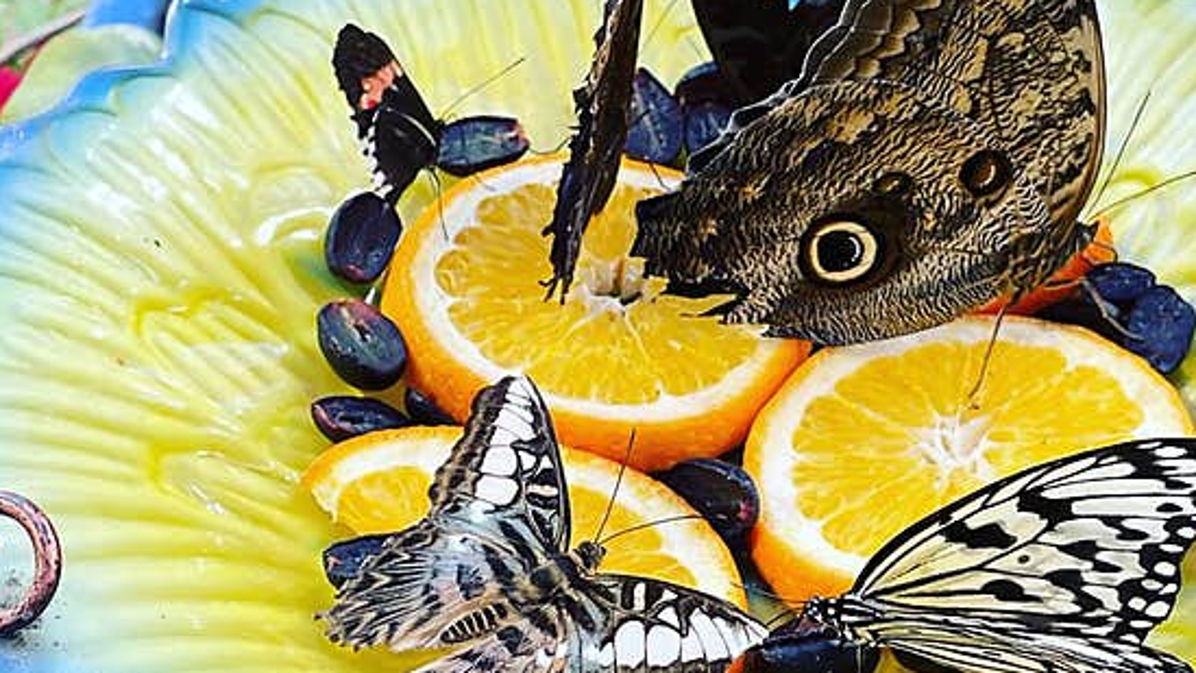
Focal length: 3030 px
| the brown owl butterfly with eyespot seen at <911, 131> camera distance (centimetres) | 55.9 |
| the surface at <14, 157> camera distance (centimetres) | 59.8 |
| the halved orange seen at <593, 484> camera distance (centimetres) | 55.6 |
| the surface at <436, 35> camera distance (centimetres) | 67.6 |
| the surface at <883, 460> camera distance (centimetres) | 56.7 |
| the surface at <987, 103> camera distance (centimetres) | 55.7 |
